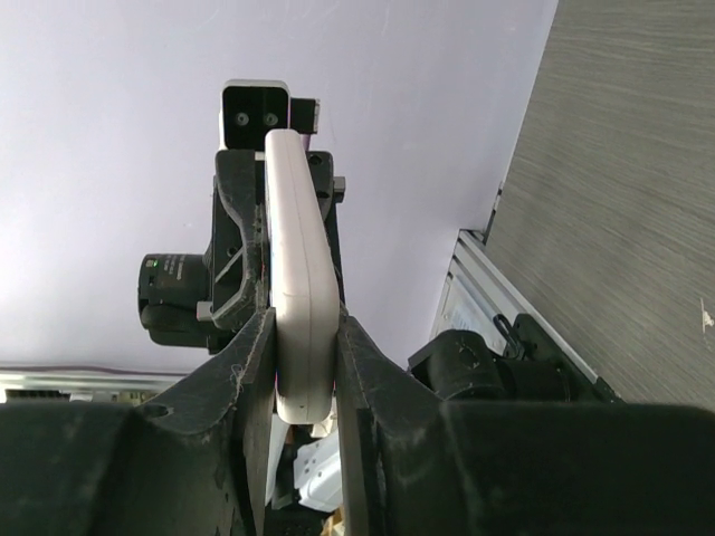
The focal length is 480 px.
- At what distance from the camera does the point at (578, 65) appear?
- 0.510m.
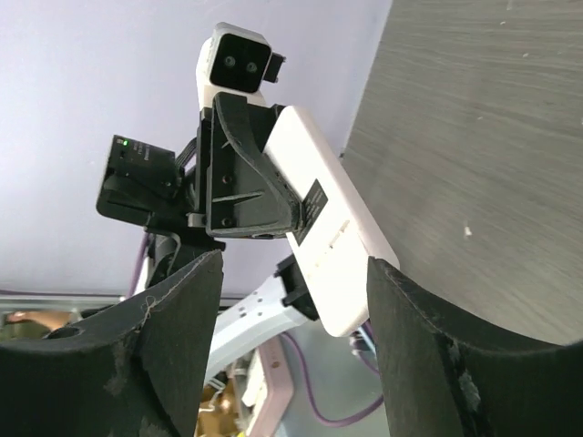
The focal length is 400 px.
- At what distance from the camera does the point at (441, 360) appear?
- 0.069m.
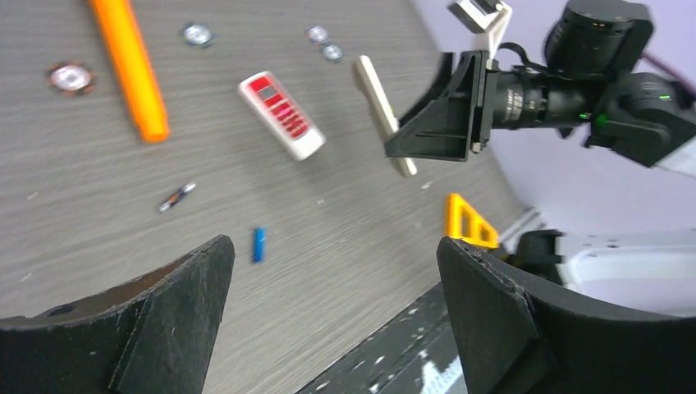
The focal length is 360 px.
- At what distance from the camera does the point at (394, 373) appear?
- 0.468m.
